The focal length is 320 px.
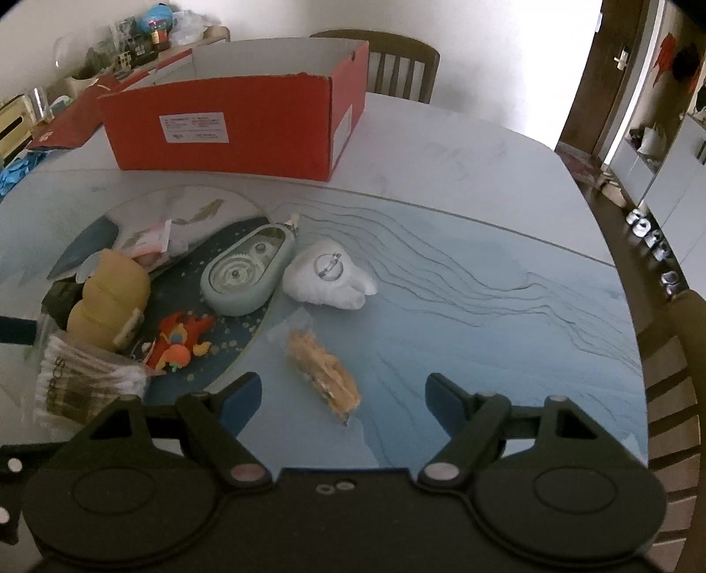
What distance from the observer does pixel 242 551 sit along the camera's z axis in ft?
0.120

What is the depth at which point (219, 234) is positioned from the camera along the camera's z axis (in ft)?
0.838

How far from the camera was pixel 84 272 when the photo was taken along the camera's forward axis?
0.696ft

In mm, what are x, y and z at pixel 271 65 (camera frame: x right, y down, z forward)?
(-105, -337, 373)

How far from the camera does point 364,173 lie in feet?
1.030

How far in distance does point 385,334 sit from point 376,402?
4.6 centimetres

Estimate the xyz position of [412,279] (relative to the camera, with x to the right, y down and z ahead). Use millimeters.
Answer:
(49, -16, 235)

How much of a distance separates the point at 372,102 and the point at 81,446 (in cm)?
52.1

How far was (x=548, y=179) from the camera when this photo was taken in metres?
0.347

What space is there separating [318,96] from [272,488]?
0.262 metres

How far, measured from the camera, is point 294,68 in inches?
14.72

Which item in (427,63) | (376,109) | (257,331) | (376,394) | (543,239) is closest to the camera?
(376,394)

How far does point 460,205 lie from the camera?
11.50 inches

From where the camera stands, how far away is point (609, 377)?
0.623 feet

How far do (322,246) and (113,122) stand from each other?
300mm

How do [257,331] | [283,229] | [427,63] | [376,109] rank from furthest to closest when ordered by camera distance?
1. [427,63]
2. [376,109]
3. [283,229]
4. [257,331]

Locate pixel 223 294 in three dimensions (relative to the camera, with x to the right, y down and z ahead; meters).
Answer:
(-0.078, -0.004, 0.202)

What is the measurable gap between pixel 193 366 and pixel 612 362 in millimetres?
312

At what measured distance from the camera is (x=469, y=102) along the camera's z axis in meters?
0.944

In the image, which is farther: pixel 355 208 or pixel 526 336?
pixel 355 208

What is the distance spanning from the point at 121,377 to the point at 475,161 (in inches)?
15.81

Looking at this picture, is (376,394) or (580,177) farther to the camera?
(580,177)

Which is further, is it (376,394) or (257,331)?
(257,331)
